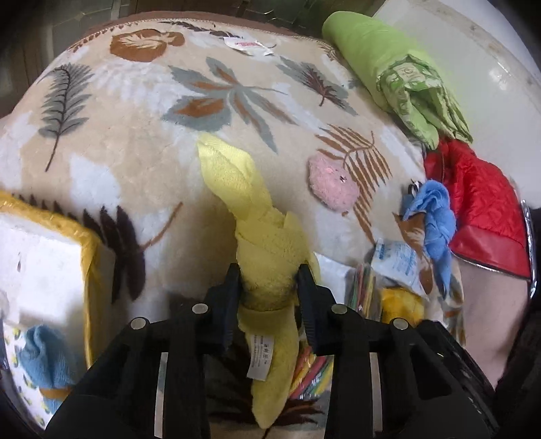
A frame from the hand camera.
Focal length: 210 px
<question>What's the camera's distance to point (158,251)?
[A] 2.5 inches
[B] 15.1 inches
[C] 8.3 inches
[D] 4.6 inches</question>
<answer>D</answer>
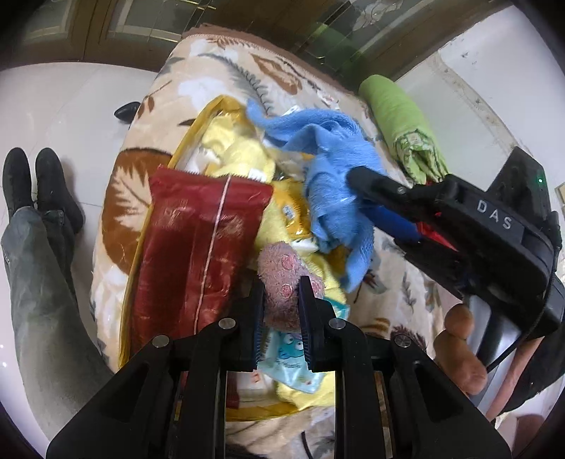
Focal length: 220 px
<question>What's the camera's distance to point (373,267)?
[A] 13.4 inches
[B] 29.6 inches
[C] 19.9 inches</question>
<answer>A</answer>
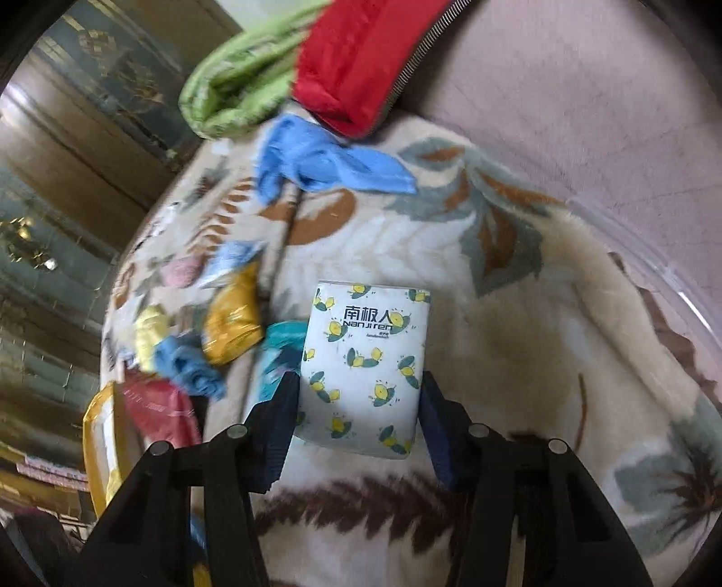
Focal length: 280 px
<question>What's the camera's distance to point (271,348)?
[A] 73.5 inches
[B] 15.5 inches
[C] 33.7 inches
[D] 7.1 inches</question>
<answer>D</answer>
